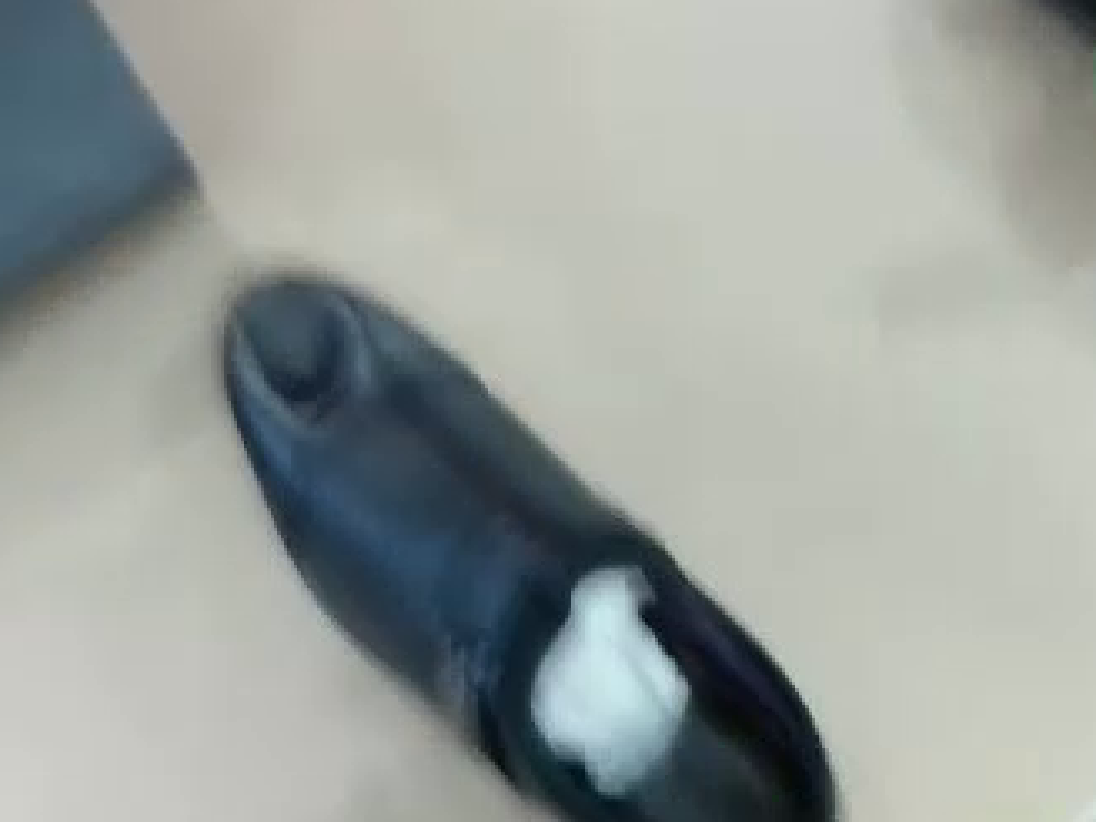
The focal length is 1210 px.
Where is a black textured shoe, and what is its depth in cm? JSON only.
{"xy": [446, 536], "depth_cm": 35.9}
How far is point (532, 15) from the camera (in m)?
0.467
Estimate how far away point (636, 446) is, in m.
0.441
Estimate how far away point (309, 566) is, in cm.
39.3
